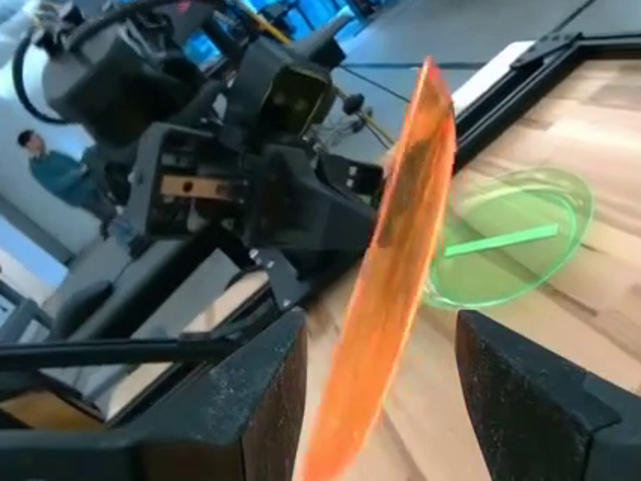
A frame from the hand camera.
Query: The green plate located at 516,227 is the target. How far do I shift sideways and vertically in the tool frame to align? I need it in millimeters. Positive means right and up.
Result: 134, -71
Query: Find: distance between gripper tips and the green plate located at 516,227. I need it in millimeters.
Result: 325
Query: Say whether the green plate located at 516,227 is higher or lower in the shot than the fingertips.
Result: higher
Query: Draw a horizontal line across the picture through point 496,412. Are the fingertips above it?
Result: yes
